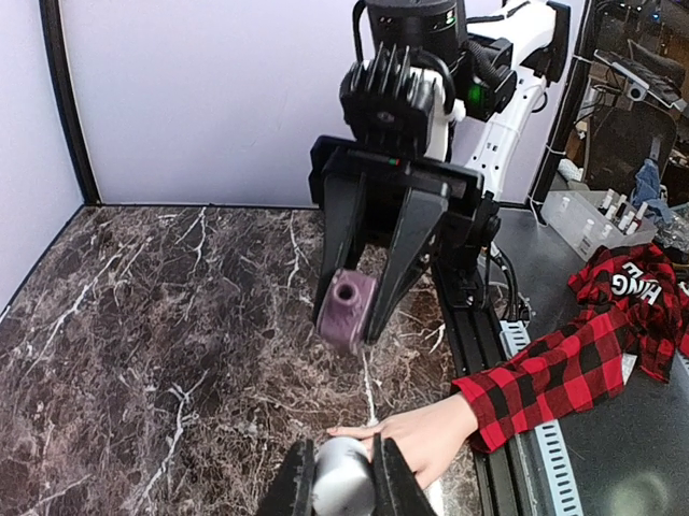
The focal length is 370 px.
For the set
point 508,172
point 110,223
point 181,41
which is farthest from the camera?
point 508,172

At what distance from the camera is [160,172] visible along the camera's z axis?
71.7cm

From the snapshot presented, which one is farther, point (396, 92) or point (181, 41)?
point (181, 41)

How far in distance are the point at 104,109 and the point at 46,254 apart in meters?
0.315

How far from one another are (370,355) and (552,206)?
53.9 cm

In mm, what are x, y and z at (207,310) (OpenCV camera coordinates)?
(-180, 71, 494)

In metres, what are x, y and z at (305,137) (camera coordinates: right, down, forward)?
(-0.057, -0.230, 0.668)

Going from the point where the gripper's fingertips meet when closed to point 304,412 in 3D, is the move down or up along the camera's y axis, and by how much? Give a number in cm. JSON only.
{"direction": "down", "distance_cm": 11.8}

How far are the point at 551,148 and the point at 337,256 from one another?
0.682 meters

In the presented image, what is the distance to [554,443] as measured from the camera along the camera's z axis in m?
0.355

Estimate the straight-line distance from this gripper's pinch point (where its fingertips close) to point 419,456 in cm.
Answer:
28.7

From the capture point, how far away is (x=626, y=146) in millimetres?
1096

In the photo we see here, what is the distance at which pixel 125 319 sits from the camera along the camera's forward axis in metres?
0.465

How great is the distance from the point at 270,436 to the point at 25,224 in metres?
0.595

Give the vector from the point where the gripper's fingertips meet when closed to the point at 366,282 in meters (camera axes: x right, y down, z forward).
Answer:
(0.012, -0.043, 0.081)

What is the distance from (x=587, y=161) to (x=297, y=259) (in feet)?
4.002

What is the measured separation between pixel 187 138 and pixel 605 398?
841 mm

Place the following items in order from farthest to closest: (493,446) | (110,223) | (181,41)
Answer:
(110,223) > (181,41) > (493,446)

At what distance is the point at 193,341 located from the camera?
0.452 meters

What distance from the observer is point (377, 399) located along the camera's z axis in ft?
1.342

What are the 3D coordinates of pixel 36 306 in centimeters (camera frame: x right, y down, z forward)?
(-48.5, 7.7, 45.9)

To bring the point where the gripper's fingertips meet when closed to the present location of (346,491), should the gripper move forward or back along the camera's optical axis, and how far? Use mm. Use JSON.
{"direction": "back", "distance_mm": 26}

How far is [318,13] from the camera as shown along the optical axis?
51.7cm

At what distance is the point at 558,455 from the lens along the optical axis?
34.3 centimetres

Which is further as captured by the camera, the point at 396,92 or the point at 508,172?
the point at 508,172

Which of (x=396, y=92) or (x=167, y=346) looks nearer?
(x=396, y=92)

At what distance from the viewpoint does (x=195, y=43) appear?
0.545 metres
